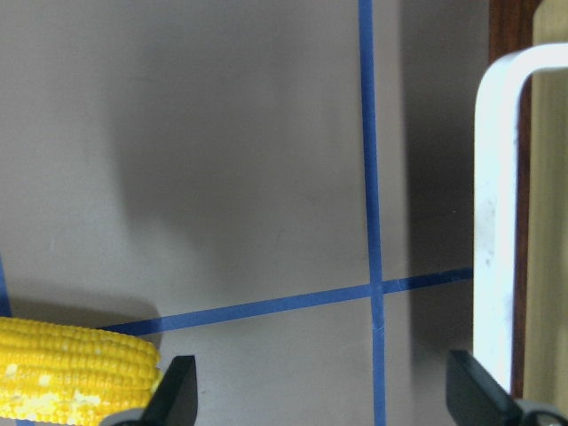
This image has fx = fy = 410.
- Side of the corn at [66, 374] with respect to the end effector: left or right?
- For the corn at [66, 374], it's left.
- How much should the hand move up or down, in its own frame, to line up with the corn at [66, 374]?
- You'd move 0.032 meters down.
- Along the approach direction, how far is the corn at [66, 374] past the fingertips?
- About 0.050 meters, forward only.
